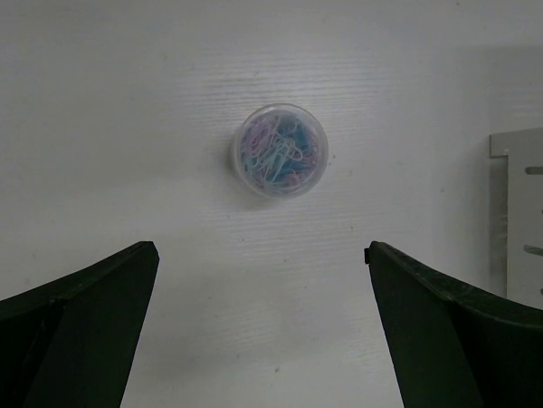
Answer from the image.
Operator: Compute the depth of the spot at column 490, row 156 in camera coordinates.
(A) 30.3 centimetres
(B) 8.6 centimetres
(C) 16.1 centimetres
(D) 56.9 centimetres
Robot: (A)
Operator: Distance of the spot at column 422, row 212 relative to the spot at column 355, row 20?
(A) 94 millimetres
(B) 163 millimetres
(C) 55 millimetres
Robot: (B)
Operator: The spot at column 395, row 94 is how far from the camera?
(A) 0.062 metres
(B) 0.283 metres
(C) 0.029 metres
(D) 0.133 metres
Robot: (B)
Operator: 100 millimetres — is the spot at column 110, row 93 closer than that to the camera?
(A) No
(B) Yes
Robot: (A)
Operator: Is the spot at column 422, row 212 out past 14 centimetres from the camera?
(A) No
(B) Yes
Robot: (B)
